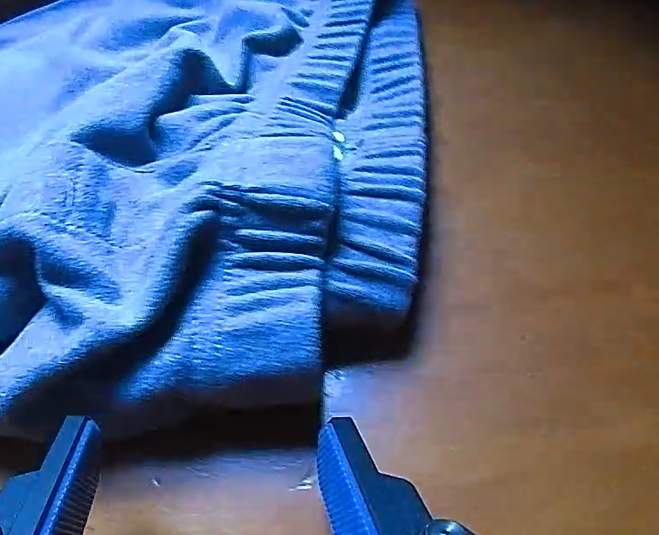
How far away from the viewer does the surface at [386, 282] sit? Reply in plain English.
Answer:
It's about 5.7 in away.
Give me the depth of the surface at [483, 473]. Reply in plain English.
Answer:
Around 5.1 in.
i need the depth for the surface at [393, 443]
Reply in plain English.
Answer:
Maybe 5.4 in.
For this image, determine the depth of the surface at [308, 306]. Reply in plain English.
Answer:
It's roughly 5.0 in from the lens.
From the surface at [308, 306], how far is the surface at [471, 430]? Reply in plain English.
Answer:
About 2.3 in apart.
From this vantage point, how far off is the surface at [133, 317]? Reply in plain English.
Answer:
4.7 in or so.
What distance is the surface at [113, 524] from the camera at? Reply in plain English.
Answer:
Approximately 4.9 in.
